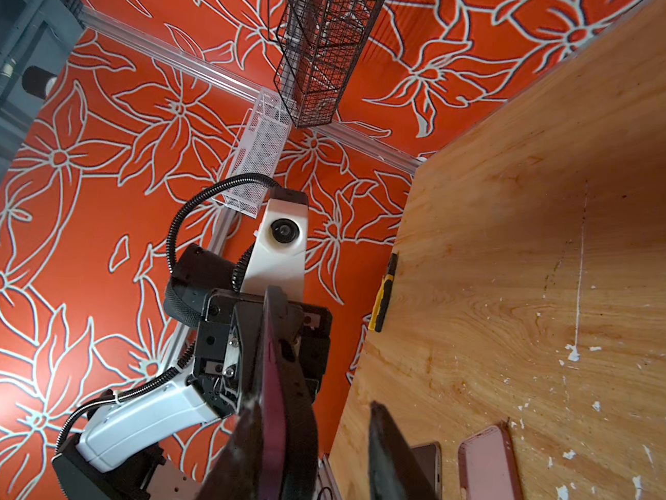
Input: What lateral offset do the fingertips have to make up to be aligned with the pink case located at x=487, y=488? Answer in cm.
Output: right 17.5 cm
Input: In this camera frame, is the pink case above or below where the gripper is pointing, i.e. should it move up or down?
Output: down
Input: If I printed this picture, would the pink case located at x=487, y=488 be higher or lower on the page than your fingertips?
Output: lower
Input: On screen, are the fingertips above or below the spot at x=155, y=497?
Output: above
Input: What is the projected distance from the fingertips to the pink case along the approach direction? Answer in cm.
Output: about 13.5 cm
